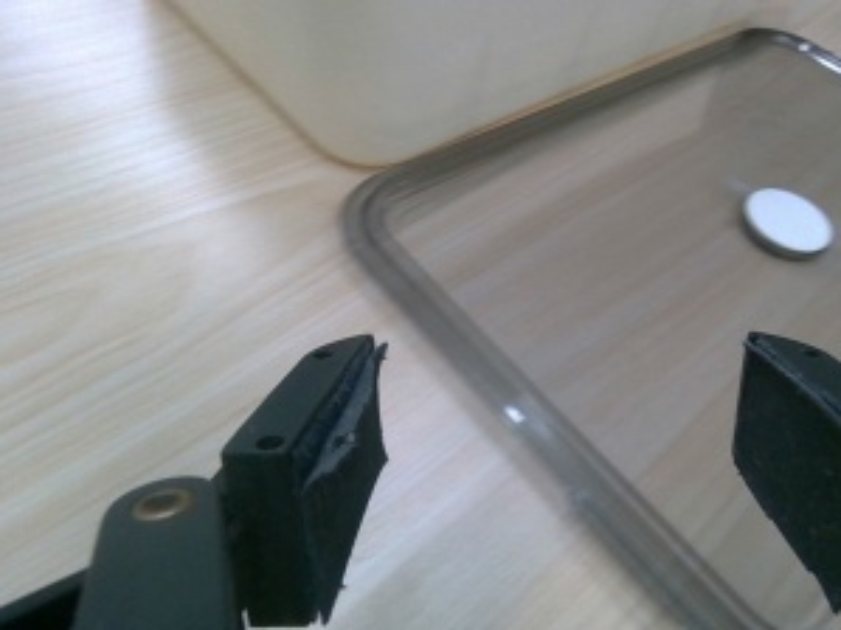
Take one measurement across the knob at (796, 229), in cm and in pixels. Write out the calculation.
Actual span: about 3.9 cm
Endpoints: (740, 201), (828, 245)
Span in the image = sqrt((828 - 740)^2 + (245 - 201)^2) = 98 px
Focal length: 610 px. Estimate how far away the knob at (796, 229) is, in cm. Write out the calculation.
Depth = focal length * actual span / span in the image = 610 * 3.9 / 98 = 24.3 cm
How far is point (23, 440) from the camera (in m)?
0.153
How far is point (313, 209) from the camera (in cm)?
21.3
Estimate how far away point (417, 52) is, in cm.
19.2
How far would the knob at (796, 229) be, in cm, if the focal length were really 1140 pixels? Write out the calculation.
Depth = focal length * actual span / span in the image = 1140 * 3.9 / 98 = 45.4 cm
